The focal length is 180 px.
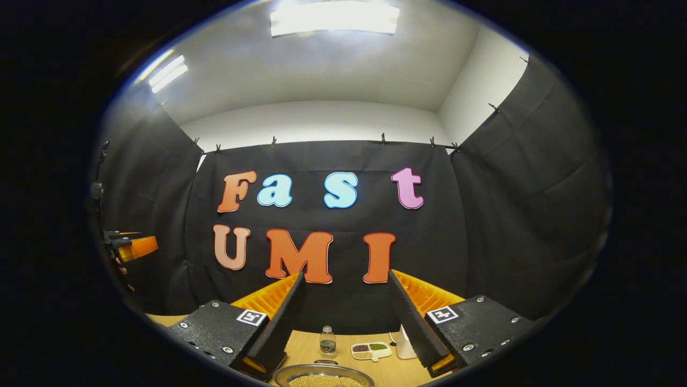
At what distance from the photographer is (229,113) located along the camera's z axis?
204.4cm

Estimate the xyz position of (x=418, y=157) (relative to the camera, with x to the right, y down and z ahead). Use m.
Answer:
(0.507, -0.310, 1.071)

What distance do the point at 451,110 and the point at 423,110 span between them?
0.59 metres

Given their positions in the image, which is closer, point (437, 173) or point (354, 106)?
point (437, 173)

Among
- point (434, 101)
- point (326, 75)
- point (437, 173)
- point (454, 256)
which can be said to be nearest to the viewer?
point (454, 256)

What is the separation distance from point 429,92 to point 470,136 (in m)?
1.86

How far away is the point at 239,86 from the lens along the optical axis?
172.9cm

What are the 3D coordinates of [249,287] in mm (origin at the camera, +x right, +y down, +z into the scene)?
(-500, 535, 689)

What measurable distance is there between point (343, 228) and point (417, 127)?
2.29m

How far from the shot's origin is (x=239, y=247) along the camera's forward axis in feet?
2.46

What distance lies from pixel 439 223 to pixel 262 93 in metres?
3.02

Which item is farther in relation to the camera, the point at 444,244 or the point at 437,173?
the point at 437,173

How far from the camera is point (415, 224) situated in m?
0.86

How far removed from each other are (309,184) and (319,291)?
2.141 feet

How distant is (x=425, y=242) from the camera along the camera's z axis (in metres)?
0.81

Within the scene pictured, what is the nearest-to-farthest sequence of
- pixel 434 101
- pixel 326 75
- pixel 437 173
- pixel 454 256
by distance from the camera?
pixel 454 256, pixel 437 173, pixel 326 75, pixel 434 101

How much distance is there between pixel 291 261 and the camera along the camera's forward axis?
76.7 cm

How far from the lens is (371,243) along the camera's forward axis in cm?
81.6

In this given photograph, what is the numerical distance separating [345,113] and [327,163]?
168.3 cm

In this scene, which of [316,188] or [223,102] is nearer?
[316,188]

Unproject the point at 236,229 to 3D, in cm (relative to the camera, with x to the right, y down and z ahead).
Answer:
(-57.8, 19.2, 78.3)

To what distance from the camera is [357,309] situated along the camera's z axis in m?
0.69

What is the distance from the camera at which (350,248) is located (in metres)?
0.81
